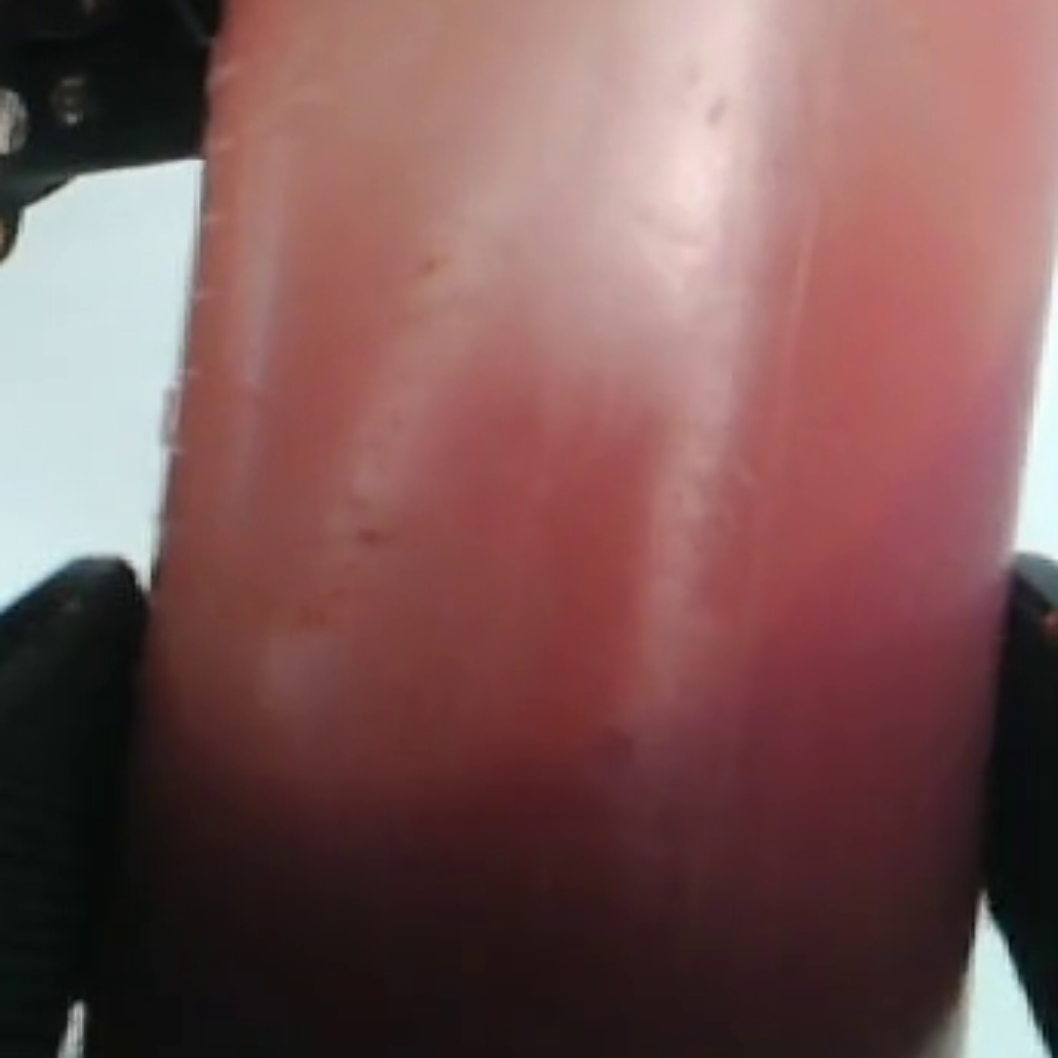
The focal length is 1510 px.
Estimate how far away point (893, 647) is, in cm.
9.8
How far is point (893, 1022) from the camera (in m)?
0.100
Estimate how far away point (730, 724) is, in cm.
9.3
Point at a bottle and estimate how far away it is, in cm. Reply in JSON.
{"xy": [628, 250], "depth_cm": 9.1}
